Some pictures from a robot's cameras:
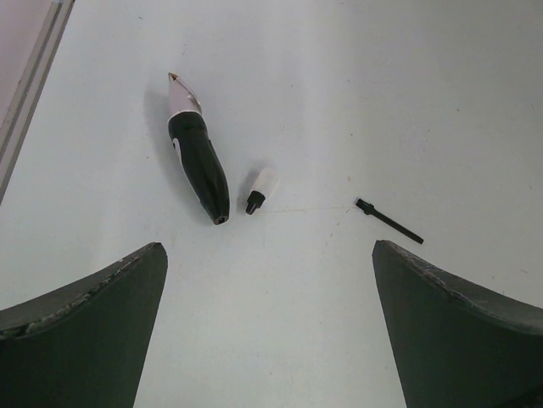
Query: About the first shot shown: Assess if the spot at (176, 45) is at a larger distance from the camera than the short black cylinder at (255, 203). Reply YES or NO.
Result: YES
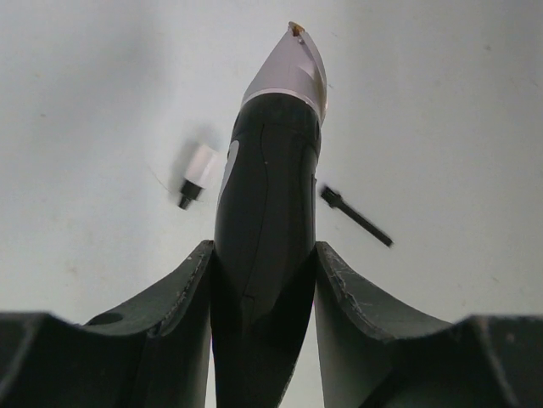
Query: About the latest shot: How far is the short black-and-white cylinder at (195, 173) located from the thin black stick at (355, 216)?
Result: approx. 14.3 cm
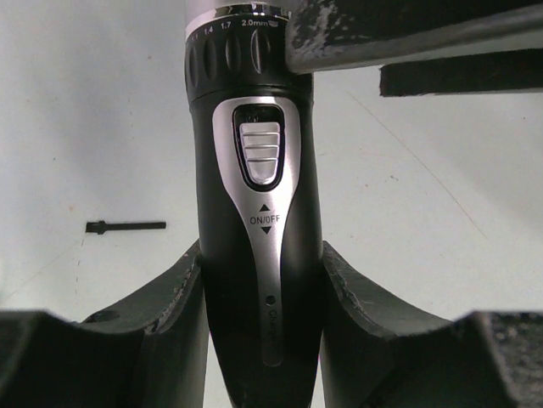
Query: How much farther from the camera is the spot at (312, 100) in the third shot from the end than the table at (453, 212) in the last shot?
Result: 13.6 cm
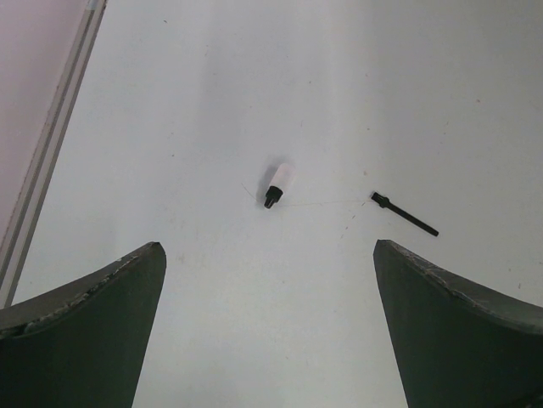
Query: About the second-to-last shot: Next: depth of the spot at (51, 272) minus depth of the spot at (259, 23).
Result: approx. 24.2 cm
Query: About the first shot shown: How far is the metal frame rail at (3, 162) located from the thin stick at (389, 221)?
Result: approx. 45.4 cm
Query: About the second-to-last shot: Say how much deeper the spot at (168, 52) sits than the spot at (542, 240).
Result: approx. 10.1 cm
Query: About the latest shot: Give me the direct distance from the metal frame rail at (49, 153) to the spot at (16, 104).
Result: approx. 7.1 cm
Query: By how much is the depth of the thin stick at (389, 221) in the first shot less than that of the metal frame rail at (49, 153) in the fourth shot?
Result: 8.8 cm
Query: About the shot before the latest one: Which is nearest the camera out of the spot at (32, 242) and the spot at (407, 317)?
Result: the spot at (407, 317)
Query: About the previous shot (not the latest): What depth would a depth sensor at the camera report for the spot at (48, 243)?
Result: approx. 35.4 cm
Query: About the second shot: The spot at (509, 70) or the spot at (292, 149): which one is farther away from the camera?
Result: the spot at (509, 70)
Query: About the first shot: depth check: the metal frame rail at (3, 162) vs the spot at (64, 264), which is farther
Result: the metal frame rail at (3, 162)
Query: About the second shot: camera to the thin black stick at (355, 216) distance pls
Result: approx. 32.3 cm
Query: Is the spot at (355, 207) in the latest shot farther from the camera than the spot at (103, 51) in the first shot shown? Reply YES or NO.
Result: NO
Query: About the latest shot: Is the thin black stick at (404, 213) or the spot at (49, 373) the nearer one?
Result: the spot at (49, 373)
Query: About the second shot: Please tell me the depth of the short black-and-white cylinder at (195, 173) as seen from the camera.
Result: approx. 29.6 cm
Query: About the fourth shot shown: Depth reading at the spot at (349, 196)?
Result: approx. 41.2 cm
